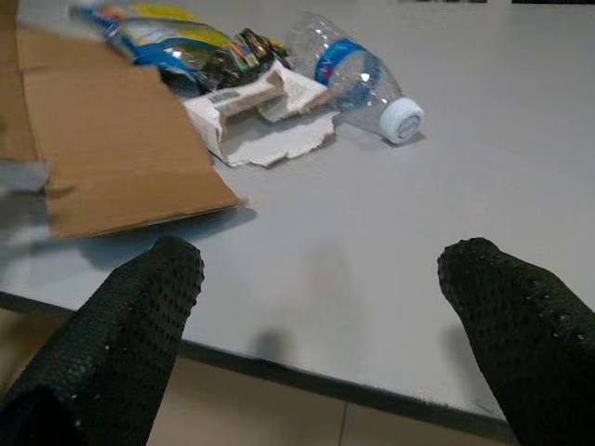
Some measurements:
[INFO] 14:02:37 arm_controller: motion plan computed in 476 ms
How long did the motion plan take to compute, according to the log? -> The motion plan took 476 ms to compute.
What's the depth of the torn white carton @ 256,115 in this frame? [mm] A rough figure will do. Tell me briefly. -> Estimated at 297 mm.
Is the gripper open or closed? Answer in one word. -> Open
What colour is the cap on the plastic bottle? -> The bottle's cap is white.
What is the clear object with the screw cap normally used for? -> It is normally used for holding water or another drink.
